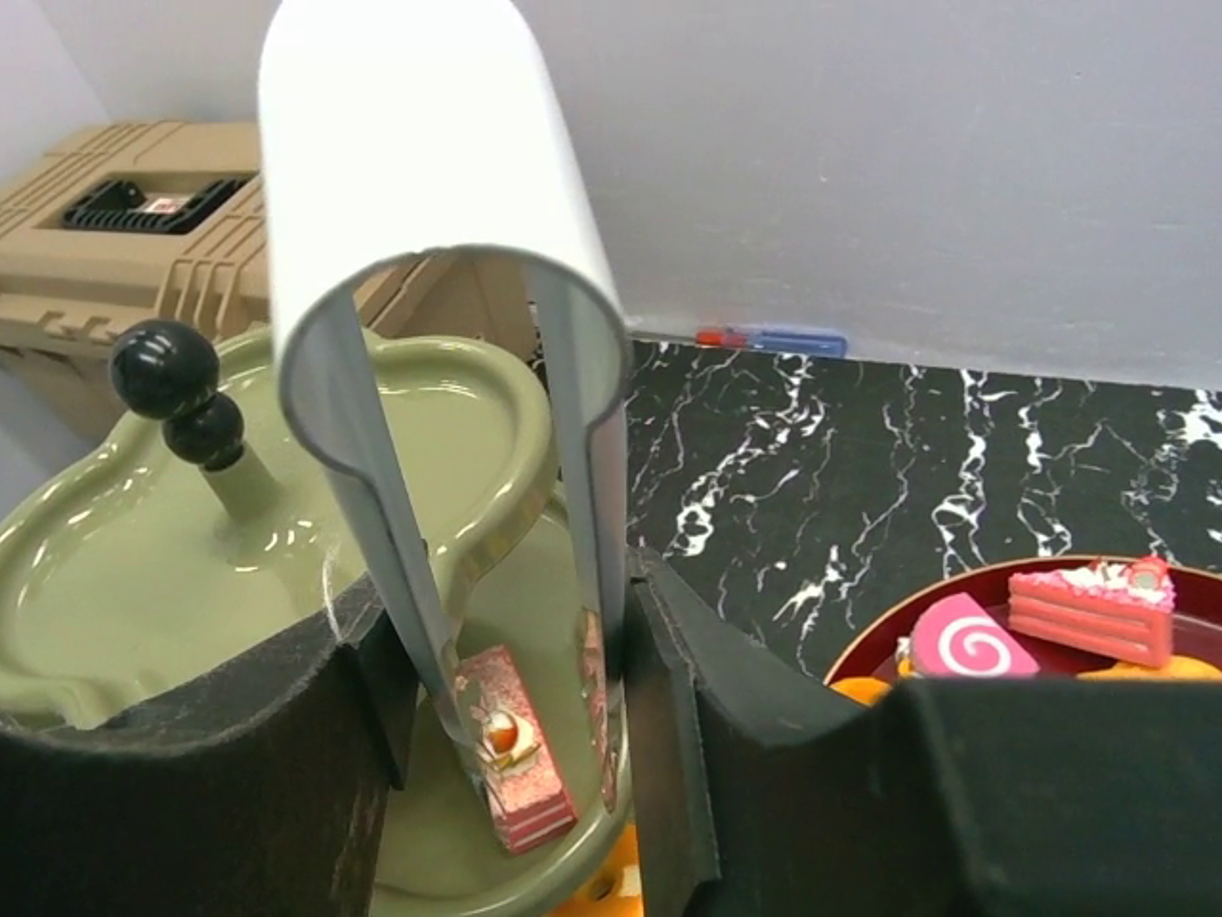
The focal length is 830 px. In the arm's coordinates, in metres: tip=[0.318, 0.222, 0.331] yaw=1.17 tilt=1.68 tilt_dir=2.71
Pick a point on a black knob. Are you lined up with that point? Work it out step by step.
Black knob: pixel (167, 363)
Where the gripper would land if lowered vertically: below the image
Gap right in the image ≈ -0.102 m
Gap up in the image ≈ 0.089 m
Image right, in the arm's axes = (cos(yaw), sin(yaw)) = (cos(1.17), sin(1.17)) = (0.390, 0.921)
Image up, in the arm's axes = (-sin(yaw), cos(yaw)) = (-0.921, 0.390)
Move = gap right × image right + gap up × image up = -0.102 × (0.390, 0.921) + 0.089 × (-0.921, 0.390) = (-0.122, -0.059) m
Target = tip + move = (0.318, 0.222) + (-0.122, -0.059) = (0.196, 0.163) m
Length of the move = √((-0.122)² + (-0.059)²) = 0.136 m
Lined up (within 0.02 m)? 0.136 ≥ 0.02, so no
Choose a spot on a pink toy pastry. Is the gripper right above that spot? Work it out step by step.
Pink toy pastry: pixel (1100, 606)
Where the gripper would land if lowered vertically: below the image
Gap right in the image ≈ 0.212 m
Gap up in the image ≈ 0.144 m
Image right, in the arm's axes = (cos(yaw), sin(yaw)) = (cos(1.17), sin(1.17)) = (0.390, 0.921)
Image up, in the arm's axes = (-sin(yaw), cos(yaw)) = (-0.921, 0.390)
Move = gap right × image right + gap up × image up = 0.212 × (0.390, 0.921) + 0.144 × (-0.921, 0.390) = (-0.050, 0.251) m
Target = tip + move = (0.318, 0.222) + (-0.050, 0.251) = (0.268, 0.473) m
Length of the move = √((-0.050)² + 0.251²) = 0.256 m
Lined up (within 0.02 m)? 0.256 ≥ 0.02, so no
